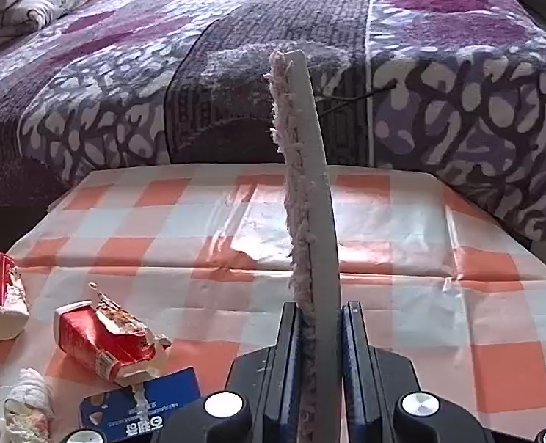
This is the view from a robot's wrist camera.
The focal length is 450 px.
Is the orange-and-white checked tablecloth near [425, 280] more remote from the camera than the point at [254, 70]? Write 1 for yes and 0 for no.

0

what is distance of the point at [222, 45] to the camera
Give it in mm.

about 630 mm

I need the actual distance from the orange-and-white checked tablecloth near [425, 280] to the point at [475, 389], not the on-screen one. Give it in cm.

about 10.6 cm

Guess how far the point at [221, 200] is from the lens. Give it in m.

about 0.478 m

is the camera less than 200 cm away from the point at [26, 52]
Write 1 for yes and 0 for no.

1

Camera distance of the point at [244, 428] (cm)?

about 7.6 cm

